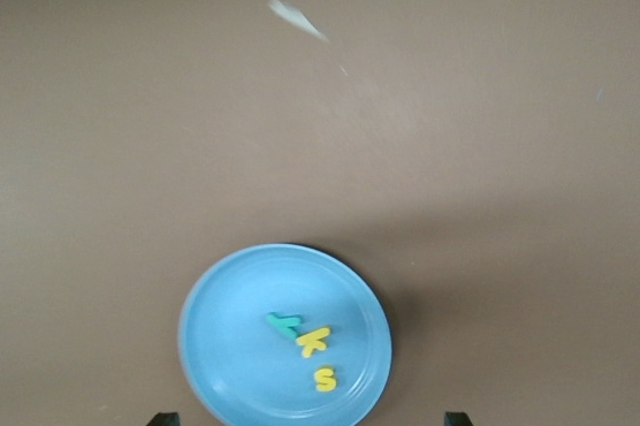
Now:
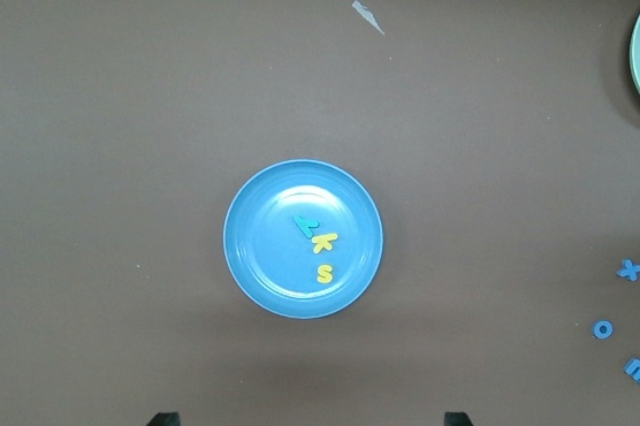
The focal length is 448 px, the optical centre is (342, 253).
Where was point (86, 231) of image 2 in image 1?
[30, 382]
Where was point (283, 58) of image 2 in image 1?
[198, 109]
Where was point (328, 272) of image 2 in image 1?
[329, 377]
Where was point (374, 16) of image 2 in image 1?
[305, 15]
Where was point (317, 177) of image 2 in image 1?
[283, 260]
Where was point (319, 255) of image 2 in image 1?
[311, 357]
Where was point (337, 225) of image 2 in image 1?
[327, 314]
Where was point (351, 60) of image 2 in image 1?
[290, 87]
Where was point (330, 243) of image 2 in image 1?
[323, 341]
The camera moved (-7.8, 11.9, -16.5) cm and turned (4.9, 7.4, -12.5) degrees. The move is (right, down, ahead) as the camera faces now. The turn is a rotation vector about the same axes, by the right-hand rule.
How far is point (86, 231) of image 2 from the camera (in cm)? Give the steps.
In image 1: (30, 382)
Lens distortion: small
Corrected for the turn = (30, 382) rotated by (-4.9, -7.4, 12.5) degrees = (-103, 353)
Disparity in x = -103 - 86 = -189 px
Pixels from centre = -103 - 342 = -445 px
Depth = (focal length * move right - pixels from centre * move ahead) / disparity = (448 * (-7.8) - (-445) * (-16.5)) / (-189) = (-3494.4 - 7342.5) / (-189) = -10836.9 / (-189) = 57.3 cm
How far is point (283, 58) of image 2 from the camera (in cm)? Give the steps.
In image 1: (198, 109)
Lens distortion: small
Corrected for the turn = (198, 109) rotated by (-4.9, -7.4, 12.5) degrees = (168, 110)
Disparity in x = 168 - 283 = -115 px
Pixels from centre = 168 - 342 = -174 px
Depth = (focal length * move right - pixels from centre * move ahead) / disparity = (448 * (-7.8) - (-174) * (-16.5)) / (-115) = (-3494.4 - 2871) / (-115) = -6365.4 / (-115) = 55.4 cm
